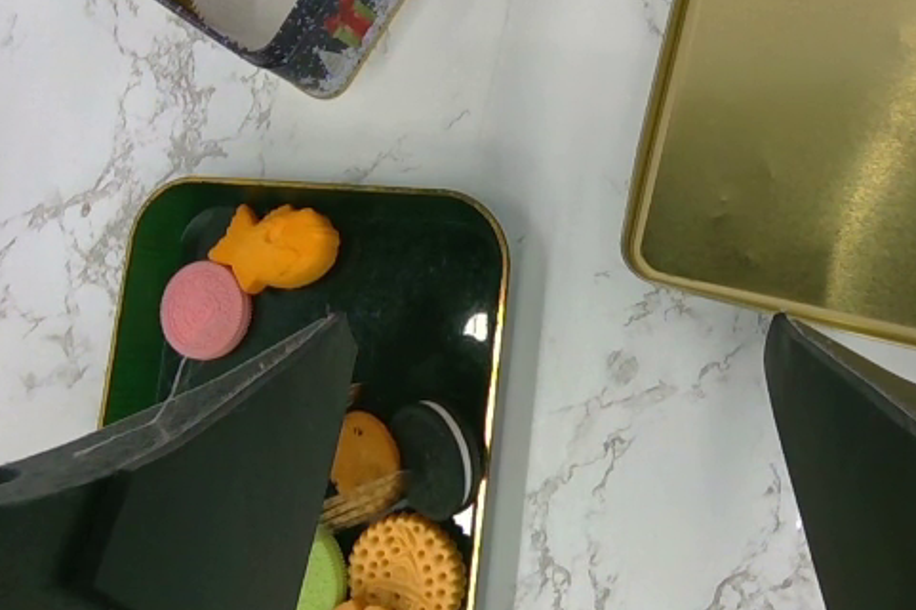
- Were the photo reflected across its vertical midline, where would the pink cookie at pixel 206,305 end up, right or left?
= right
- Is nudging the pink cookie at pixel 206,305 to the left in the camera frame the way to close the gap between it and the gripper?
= no
